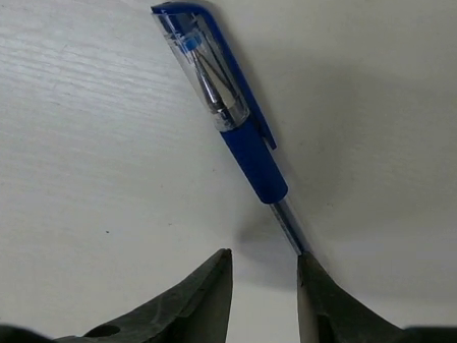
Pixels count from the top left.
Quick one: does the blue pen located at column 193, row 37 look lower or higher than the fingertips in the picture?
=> Higher.
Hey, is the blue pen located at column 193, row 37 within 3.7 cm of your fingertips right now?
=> Nope.
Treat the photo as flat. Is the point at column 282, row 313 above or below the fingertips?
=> Below.
